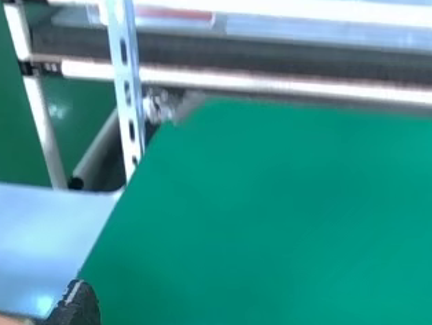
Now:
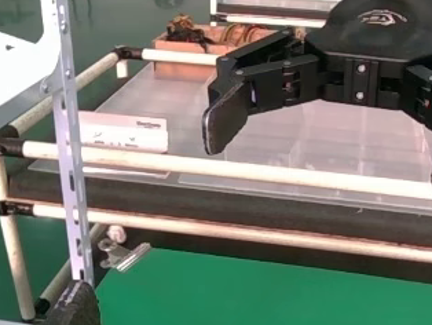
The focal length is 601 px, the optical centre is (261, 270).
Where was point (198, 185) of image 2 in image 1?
[249, 35]
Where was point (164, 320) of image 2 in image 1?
[235, 171]
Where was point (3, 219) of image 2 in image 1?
[28, 81]
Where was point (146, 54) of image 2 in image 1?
out of view
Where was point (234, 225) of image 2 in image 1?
[293, 77]
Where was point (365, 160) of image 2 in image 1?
out of view
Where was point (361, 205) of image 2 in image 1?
out of view
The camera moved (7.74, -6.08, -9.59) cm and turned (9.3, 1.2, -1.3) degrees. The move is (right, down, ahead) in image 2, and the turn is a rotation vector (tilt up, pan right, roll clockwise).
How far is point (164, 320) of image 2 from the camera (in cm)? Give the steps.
In image 1: (235, 171)
Lens distortion: small
Without the rotation = (235, 171) rotated by (-9.3, -1.2, 1.3) degrees = (224, 269)
Shift in x = 224 − 164 = 60 px
Pixels from centre = 224 − 261 = -37 px
Depth = (focal length × move right − pixels from centre × move ahead) / shift = (601 × 7.74 − (-37) × (-9.59)) / 60 = (4651.74 − 354.83) / 60 = 4296.91 / 60 = 71.6 cm
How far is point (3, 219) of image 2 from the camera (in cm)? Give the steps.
In image 1: (28, 81)
Lens distortion: small
Without the rotation = (28, 81) rotated by (-9.3, -1.2, 1.3) degrees = (26, 178)
Shift in y = 178 − 219 = -41 px
Pixels from centre = 178 − 270 = -92 px
Depth = (focal length × move down − pixels from centre × move ahead) / shift = (601 × (-6.08) − (-92) × (-9.59)) / (-41) = (-3654.08 − 882.28) / (-41) = -4536.36 / (-41) = 110.6 cm
